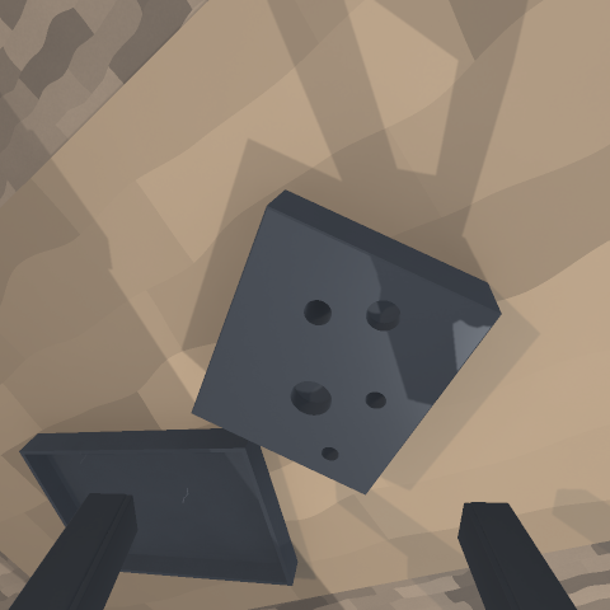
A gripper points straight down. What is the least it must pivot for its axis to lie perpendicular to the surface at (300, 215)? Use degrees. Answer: Roughly 89 degrees.
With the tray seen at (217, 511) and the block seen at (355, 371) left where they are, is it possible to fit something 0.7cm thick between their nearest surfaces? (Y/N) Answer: Y.
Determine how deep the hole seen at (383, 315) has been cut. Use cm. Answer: Roughly 0.5cm.
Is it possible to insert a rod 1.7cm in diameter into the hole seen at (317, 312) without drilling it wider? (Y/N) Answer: N.
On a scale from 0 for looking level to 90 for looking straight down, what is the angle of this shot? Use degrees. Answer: Roughly 62 degrees.
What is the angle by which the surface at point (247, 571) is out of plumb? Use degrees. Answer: Roughly 0 degrees.
